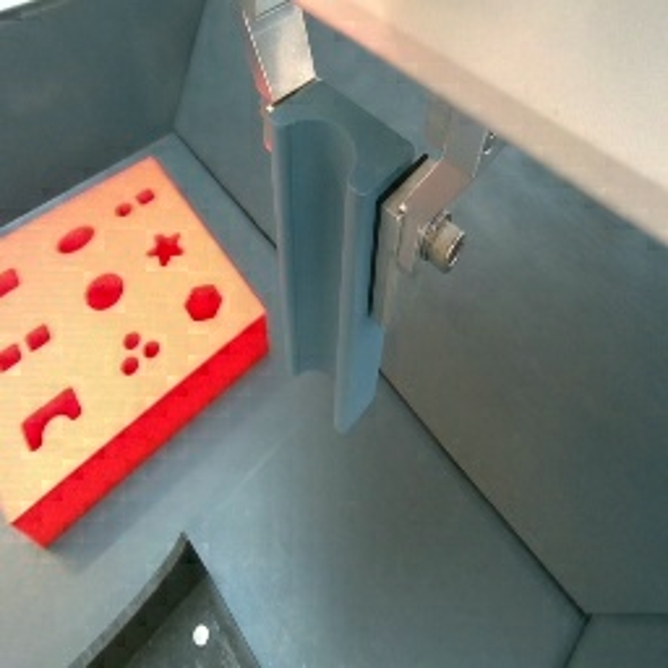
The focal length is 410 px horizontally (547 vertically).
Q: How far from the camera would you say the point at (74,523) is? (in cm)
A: 33.8
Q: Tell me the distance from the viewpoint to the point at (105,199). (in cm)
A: 44.3
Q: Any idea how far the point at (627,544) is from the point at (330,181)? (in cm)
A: 32.1
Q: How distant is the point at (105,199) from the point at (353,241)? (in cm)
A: 42.0
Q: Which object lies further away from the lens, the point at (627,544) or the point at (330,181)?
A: point at (627,544)
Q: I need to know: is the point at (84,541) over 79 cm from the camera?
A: no
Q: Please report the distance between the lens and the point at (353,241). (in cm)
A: 11.8
